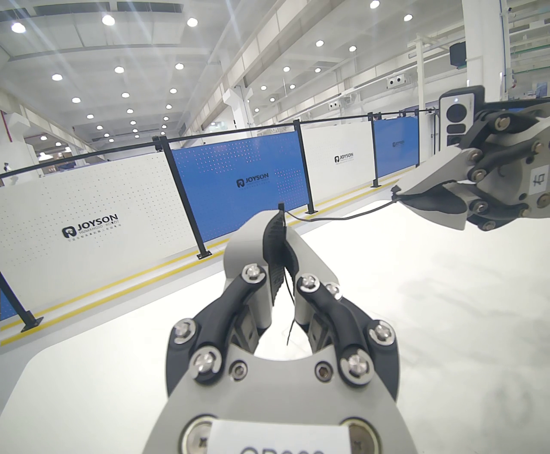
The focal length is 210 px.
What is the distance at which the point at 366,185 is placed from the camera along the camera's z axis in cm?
338.1

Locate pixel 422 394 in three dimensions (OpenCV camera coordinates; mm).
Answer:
(135, 159, 181)

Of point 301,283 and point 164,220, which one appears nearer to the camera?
point 301,283

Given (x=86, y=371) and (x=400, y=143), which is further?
(x=400, y=143)

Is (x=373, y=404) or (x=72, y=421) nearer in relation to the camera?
(x=373, y=404)

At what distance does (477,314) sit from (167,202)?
2036 millimetres

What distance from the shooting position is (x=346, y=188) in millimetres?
3067

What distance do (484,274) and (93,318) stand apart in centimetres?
213.7

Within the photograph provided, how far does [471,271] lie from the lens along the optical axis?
12.47 inches

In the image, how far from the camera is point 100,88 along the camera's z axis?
3959 millimetres

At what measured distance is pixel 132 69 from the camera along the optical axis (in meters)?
3.907

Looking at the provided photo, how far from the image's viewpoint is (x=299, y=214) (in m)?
2.697

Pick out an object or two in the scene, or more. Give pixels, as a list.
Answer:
- zip tie (335, 219)

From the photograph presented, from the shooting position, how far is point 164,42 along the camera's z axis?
3673mm

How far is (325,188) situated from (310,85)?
4081 mm

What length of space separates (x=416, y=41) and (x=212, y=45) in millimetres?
4220

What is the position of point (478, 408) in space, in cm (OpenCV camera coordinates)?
(17.5, 16.0, 15.5)

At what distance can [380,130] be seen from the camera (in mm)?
3238
